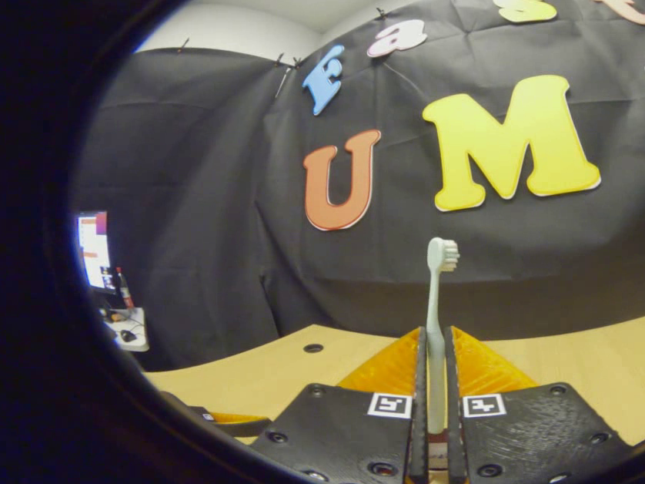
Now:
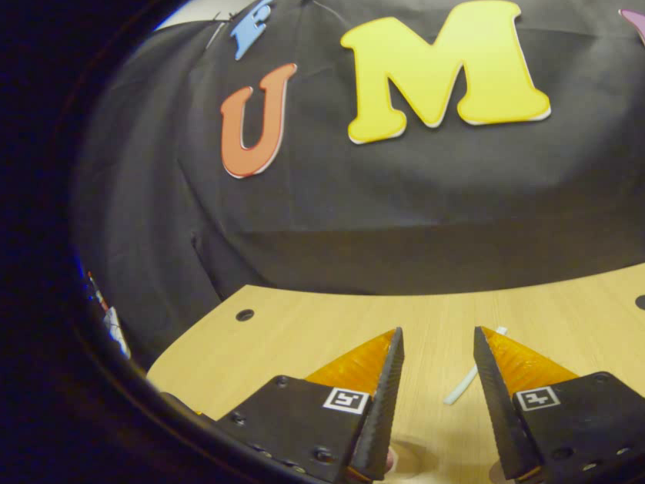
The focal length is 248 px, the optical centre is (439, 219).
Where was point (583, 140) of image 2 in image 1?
[627, 201]
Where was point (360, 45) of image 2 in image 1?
[441, 121]
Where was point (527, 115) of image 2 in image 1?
[583, 186]
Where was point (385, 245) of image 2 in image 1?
[464, 297]
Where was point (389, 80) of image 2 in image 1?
[469, 157]
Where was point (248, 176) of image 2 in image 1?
[334, 229]
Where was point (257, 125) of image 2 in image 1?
[344, 184]
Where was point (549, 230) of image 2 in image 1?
[603, 281]
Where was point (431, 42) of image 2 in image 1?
[501, 121]
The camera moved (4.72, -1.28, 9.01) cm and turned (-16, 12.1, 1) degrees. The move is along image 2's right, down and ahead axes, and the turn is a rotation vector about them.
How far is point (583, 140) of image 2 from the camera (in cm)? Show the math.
Match in image 1: (627, 201)
Lens distortion: too large to triangulate
Estimated depth ≈ 35.1 cm
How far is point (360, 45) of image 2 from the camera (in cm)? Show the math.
Match in image 1: (441, 121)
Lens distortion: too large to triangulate
Estimated depth ≈ 38.1 cm
